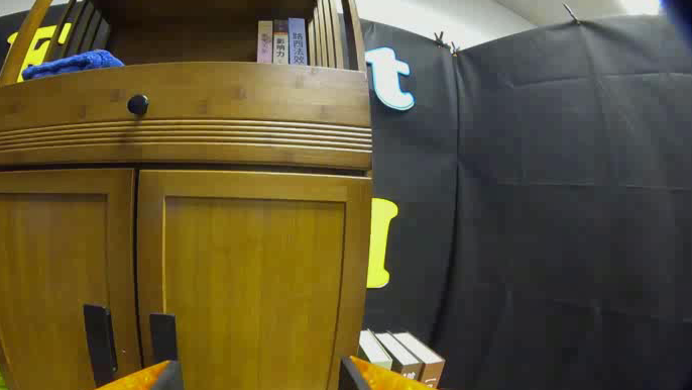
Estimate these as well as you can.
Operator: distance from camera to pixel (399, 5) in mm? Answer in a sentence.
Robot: From the look of it, pixel (399, 5) is 1289 mm from the camera.
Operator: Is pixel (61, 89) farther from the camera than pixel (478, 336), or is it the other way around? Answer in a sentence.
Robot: Of pixel (61, 89) and pixel (478, 336), the one with the larger depth is pixel (478, 336).
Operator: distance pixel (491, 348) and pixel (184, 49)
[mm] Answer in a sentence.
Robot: The direct distance between pixel (491, 348) and pixel (184, 49) works out to 1407 mm.
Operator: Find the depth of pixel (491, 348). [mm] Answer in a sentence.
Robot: The distance between the lens and pixel (491, 348) is 933 mm.
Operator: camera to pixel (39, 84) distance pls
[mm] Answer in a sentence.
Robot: From where the picture was taken, pixel (39, 84) is about 275 mm away.
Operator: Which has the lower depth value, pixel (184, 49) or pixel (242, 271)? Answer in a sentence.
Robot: Pixel (184, 49) and pixel (242, 271) differ in depth, and the closer of them is pixel (242, 271).
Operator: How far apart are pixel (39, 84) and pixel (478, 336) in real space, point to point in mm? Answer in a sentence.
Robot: Pixel (39, 84) and pixel (478, 336) are 1378 mm apart.
